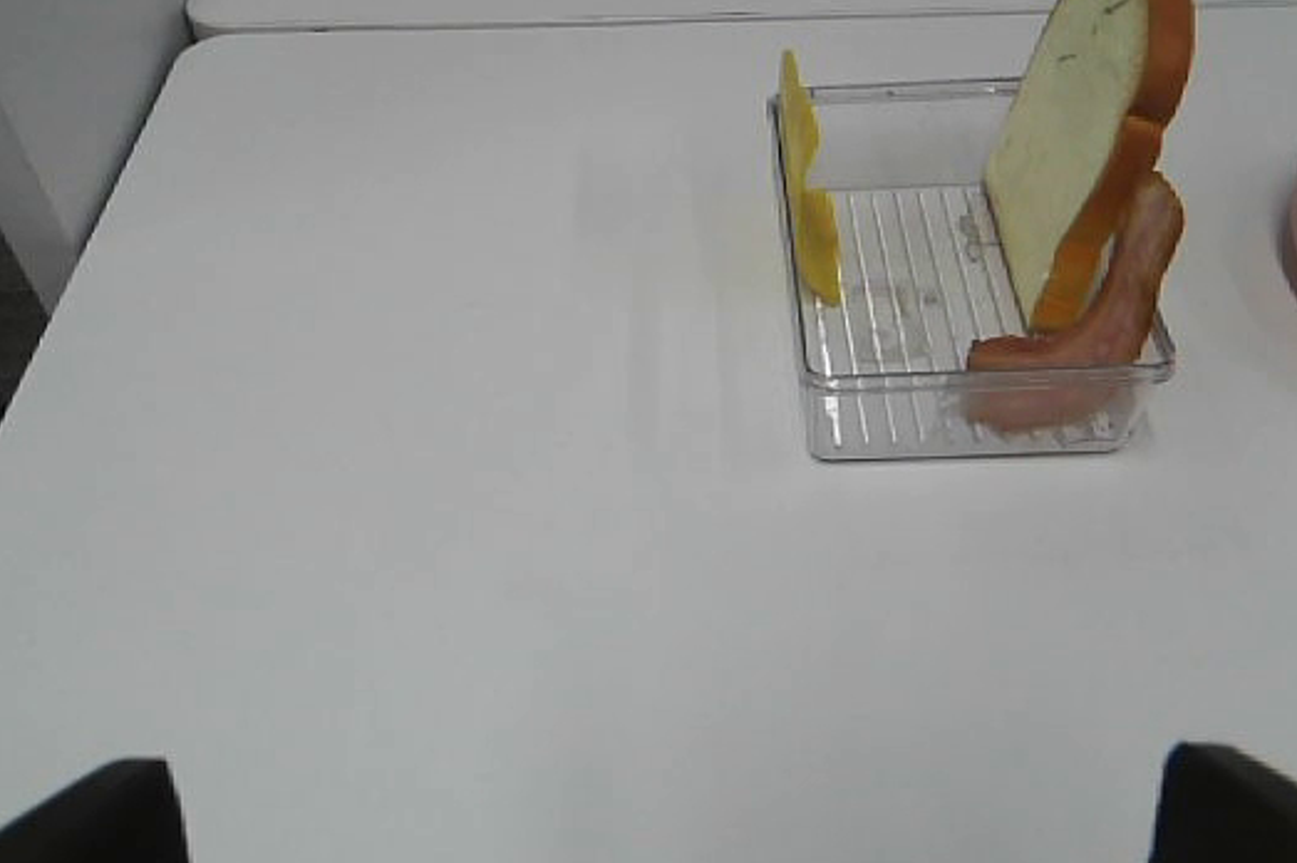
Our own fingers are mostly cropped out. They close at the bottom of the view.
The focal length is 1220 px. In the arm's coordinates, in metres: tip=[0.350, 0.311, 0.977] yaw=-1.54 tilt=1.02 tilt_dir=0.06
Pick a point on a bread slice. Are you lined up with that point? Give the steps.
Bread slice: pixel (1077, 147)
Where the gripper would land, going straight down: below the picture
Gap right in the picture ~ 0.155 m
Gap up in the picture ~ 0.359 m
Picture right, in the arm's axes = (cos(yaw), sin(yaw)) = (cos(-1.54), sin(-1.54)) = (0.031, -1.000)
Picture up, in the arm's axes = (-sin(yaw), cos(yaw)) = (1.000, 0.031)
Move = gap right * picture right + gap up * picture up = 0.155 * (0.031, -1.000) + 0.359 * (1.000, 0.031) = (0.364, -0.144) m
Goal = tip + move = (0.350, 0.311) + (0.364, -0.144) = (0.714, 0.167) m
Distance to move = sqrt(0.364**2 + (-0.144)**2) = 0.391 m
Lined up (within 0.02 m)? 0.391 >= 0.02, so no
